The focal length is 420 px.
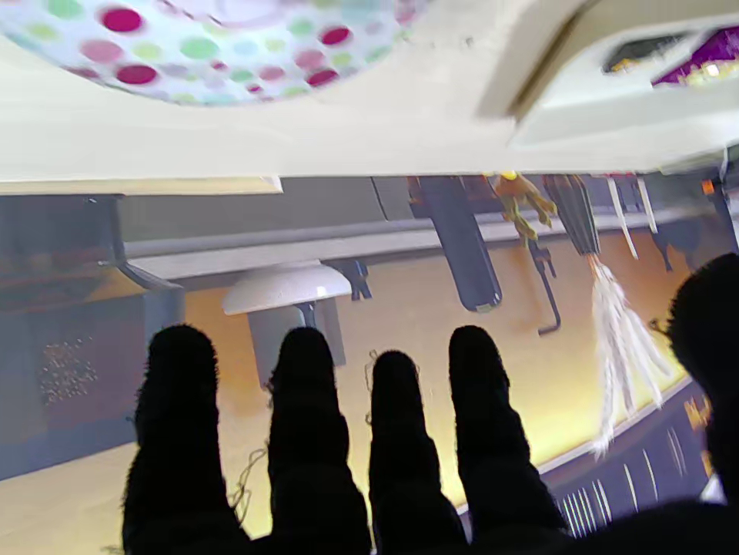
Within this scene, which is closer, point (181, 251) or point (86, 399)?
point (86, 399)

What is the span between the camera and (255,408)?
1.551 ft

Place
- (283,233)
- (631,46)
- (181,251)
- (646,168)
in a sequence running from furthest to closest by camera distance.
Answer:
(646,168) → (283,233) → (181,251) → (631,46)

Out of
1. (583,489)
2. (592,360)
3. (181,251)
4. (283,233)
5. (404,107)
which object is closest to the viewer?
(404,107)

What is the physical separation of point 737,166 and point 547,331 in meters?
0.76

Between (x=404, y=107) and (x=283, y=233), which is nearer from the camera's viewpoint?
(x=404, y=107)

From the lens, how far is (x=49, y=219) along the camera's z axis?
43.6cm

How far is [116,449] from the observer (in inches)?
16.40

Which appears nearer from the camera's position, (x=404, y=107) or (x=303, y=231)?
(x=404, y=107)

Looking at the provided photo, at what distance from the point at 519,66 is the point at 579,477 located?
603mm

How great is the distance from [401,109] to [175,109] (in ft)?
0.64

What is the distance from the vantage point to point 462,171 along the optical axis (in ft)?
2.22

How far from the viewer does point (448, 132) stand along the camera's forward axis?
19.11 inches

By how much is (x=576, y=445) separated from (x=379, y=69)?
2.043 ft

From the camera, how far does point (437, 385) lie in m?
0.56

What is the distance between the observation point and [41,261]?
1.390 feet

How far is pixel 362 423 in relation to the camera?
51.5cm

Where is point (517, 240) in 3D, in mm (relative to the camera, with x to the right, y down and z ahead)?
(257, -63, 705)

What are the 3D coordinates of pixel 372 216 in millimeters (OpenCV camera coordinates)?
(7, -86, 590)

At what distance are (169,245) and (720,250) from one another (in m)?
1.20

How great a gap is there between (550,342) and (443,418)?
0.25 meters

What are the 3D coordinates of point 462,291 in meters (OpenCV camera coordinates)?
(0.140, 0.021, 0.618)

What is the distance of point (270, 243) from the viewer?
1.701ft
